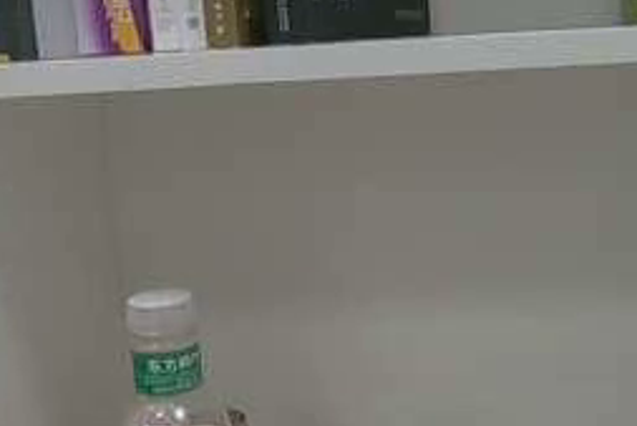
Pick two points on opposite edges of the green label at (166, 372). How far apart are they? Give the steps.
Real size ≈ 3.8 cm
Edge pixels: (134, 377), (203, 367)
Size in the image = √((203 - 134)² + (377 - 367)²) = 70 px
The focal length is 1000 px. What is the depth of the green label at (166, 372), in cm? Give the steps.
Distance = focal length · real size / size in the image = 1000 · 3.8 / 70 = 54.3 cm
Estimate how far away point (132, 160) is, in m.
0.736
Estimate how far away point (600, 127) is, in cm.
70.8
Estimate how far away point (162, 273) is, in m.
0.675
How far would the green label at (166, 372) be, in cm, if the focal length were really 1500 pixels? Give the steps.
Distance = focal length · real size / size in the image = 1500 · 3.8 / 70 = 81.4 cm
